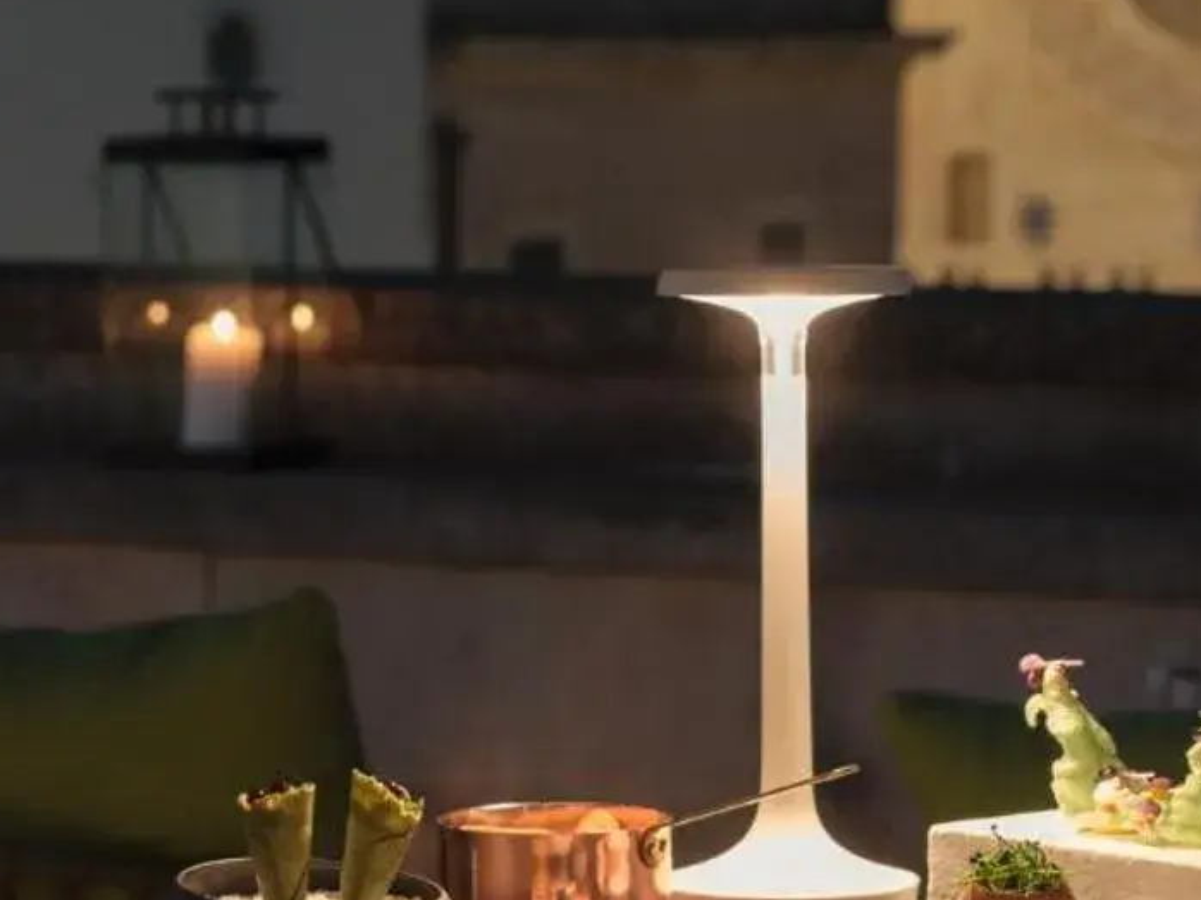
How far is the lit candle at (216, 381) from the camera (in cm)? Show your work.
Opposite edges: (225, 305), (219, 455)
Physical size ≈ 18.5 cm
Apparent size = sqrt((225 - 219)^2 + (455 - 305)^2) = 150 px
Focal length ≈ 5120 px
Depth = focal length * physical size / apparent size = 5120 * 18.5 / 150 = 631.5 cm
